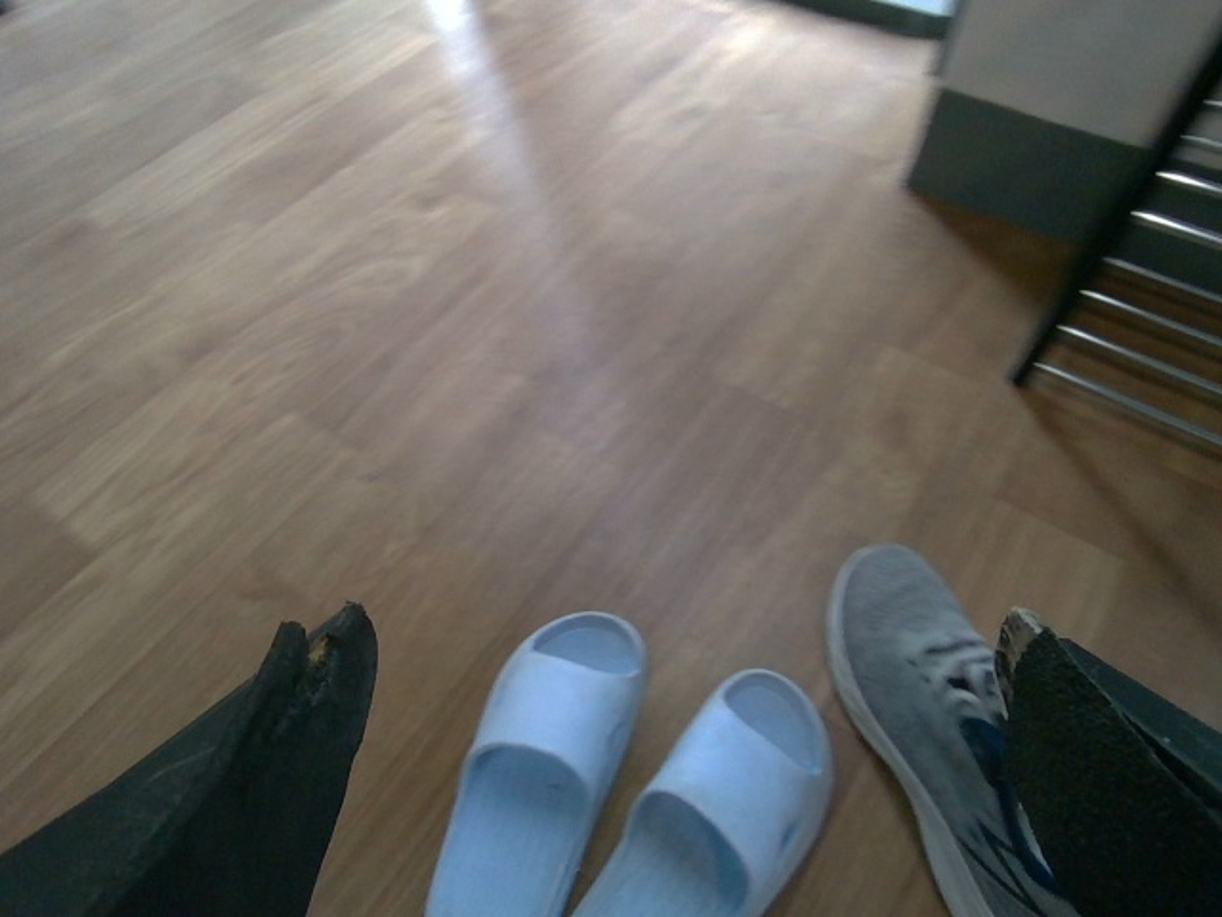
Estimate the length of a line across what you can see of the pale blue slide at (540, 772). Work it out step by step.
Actual span ~ 8.5 cm
Endpoints: (472, 747), (604, 797)
Span in pixels = sqrt((604 - 472)**2 + (797 - 747)**2) = 141 px
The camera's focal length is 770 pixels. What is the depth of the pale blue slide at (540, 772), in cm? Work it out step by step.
Distance = focal length * actual span / span in pixels = 770 * 8.5 / 141 = 46.4 cm
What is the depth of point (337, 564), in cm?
59.7
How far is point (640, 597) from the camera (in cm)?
56.6
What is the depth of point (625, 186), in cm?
85.7
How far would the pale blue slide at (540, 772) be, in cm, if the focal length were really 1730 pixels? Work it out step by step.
Distance = focal length * actual span / span in pixels = 1730 * 8.5 / 141 = 104.3 cm
